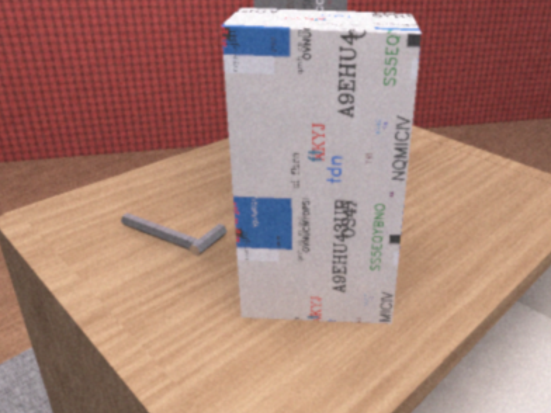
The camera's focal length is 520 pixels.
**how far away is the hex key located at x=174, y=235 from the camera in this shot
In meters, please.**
About 0.37 m.

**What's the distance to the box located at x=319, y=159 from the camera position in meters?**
About 0.25 m.

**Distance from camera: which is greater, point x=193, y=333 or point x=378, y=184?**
Point x=193, y=333.

